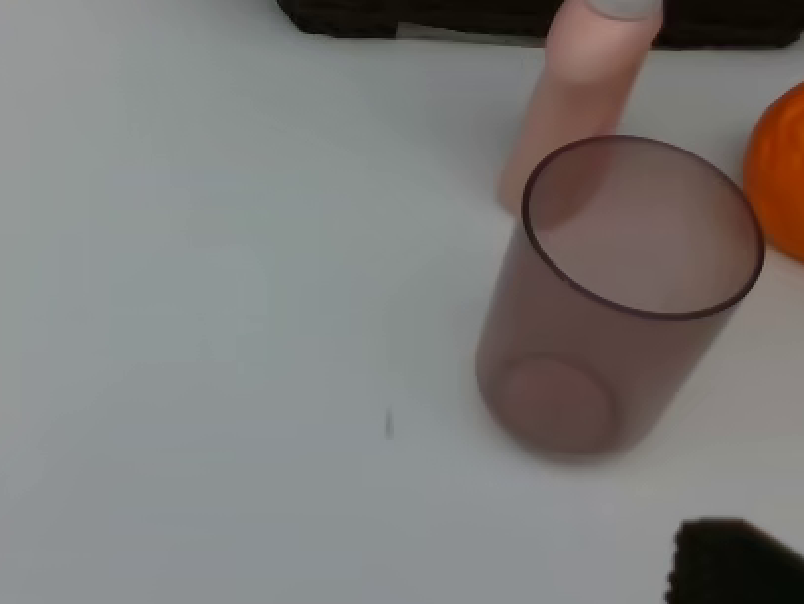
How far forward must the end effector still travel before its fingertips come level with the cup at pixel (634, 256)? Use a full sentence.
The forward offset of the cup at pixel (634, 256) from the gripper's fingertips along the gripper's pointing direction is 0.249 m.
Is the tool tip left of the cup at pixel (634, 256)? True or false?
True
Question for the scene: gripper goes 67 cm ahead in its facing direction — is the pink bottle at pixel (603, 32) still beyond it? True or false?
False
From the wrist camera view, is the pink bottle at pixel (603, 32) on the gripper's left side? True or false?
False
